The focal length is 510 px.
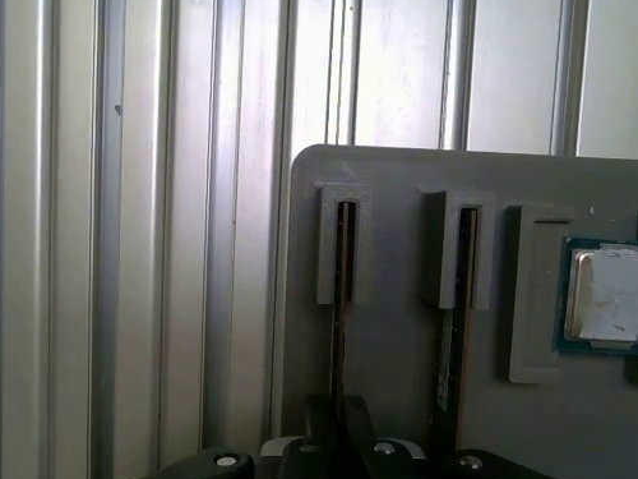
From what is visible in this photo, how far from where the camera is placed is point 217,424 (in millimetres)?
176

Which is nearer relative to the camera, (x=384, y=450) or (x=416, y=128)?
(x=384, y=450)

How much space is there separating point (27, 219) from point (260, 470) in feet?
0.391

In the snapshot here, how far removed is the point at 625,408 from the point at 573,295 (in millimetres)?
51

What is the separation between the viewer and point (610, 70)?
17.9cm

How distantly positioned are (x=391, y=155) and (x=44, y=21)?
12.4cm

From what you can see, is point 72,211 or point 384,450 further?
point 72,211

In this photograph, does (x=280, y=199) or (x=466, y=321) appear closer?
(x=466, y=321)

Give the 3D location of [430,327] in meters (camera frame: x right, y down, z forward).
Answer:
(0.037, 0.030, 0.171)

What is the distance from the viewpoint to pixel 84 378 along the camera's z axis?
171mm

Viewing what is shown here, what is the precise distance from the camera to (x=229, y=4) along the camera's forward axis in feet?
0.559

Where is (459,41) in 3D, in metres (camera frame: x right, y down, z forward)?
(0.048, -0.067, 0.176)

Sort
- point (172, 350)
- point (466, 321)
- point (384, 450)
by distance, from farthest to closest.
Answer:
point (172, 350)
point (466, 321)
point (384, 450)

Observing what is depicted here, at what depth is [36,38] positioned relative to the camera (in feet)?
0.545

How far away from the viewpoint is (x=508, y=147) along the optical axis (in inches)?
6.97

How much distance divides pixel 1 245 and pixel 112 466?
87 millimetres

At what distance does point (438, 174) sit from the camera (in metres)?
0.169

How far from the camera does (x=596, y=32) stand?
178 mm

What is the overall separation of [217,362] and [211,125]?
8.2 cm

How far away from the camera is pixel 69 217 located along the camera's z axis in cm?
16.9

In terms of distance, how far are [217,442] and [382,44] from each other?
150 mm

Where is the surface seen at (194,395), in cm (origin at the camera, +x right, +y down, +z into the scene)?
(-4.4, 5.5, 17.4)

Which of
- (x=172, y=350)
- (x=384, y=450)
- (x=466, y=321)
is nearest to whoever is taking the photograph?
(x=384, y=450)
